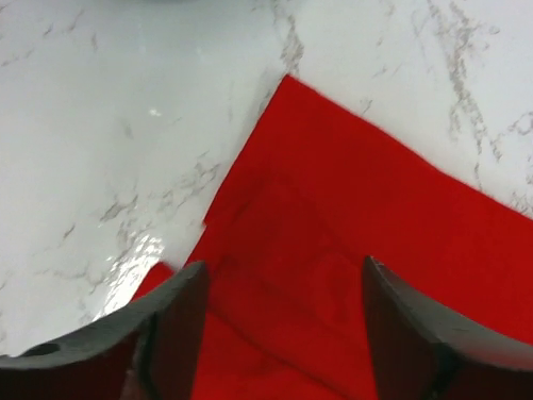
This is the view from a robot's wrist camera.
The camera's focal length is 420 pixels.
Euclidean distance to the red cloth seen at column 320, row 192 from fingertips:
70 millimetres
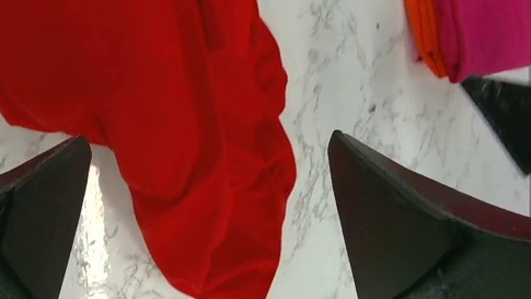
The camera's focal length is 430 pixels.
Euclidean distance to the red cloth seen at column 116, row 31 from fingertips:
103 millimetres
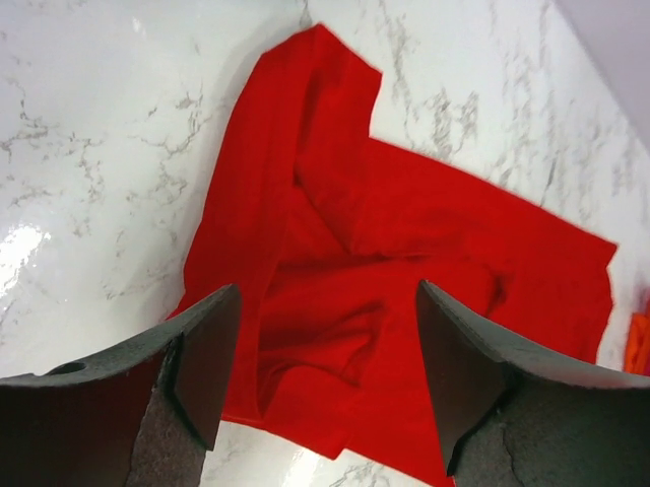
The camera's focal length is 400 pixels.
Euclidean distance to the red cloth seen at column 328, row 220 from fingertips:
156 millimetres
